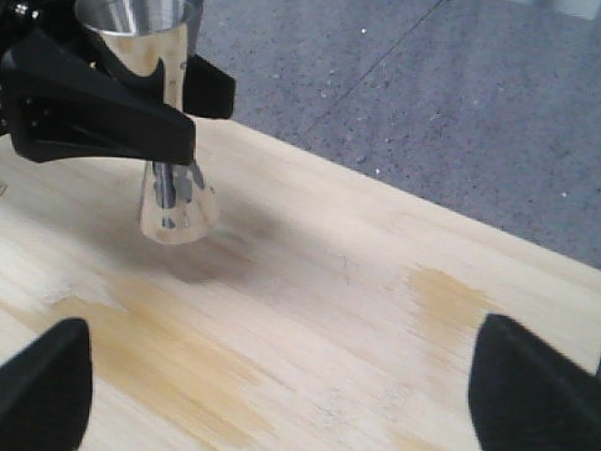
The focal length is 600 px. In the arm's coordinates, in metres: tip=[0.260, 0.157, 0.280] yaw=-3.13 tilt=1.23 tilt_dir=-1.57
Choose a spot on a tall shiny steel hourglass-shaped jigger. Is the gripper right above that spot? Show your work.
Tall shiny steel hourglass-shaped jigger: at (154, 71)
Going straight down, the gripper lands: below the image
Error right in the image ≈ -0.049 m
Error up in the image ≈ 0.130 m
Image right, in the arm's axes = (cos(yaw), sin(yaw)) = (cos(-3.13), sin(-3.13)) = (-1.000, -0.012)
Image up, in the arm's axes = (-sin(yaw), cos(yaw)) = (0.012, -1.000)
Move = error right * image right + error up * image up = -0.049 * (-1.000, -0.012) + 0.130 * (0.012, -1.000) = (0.051, -0.129) m
Target = tip + move = (0.260, 0.157) + (0.051, -0.129) = (0.311, 0.028) m
Distance to move = sqrt(0.051^2 + (-0.129)^2) = 0.139 m
Lined up (within 0.02 m)? 0.139 >= 0.02, so no
